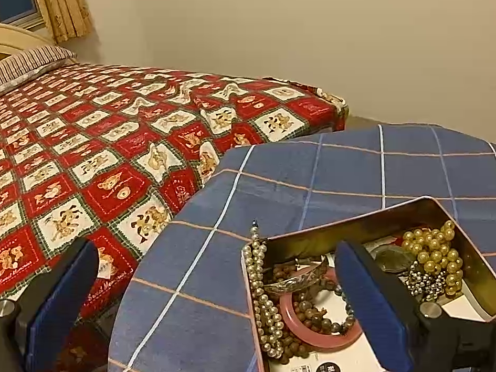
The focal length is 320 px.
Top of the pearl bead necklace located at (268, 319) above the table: 1.7 in
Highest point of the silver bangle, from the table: 1.4 in
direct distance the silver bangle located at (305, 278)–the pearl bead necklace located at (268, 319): 1.9 in
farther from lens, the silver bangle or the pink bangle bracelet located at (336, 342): The silver bangle
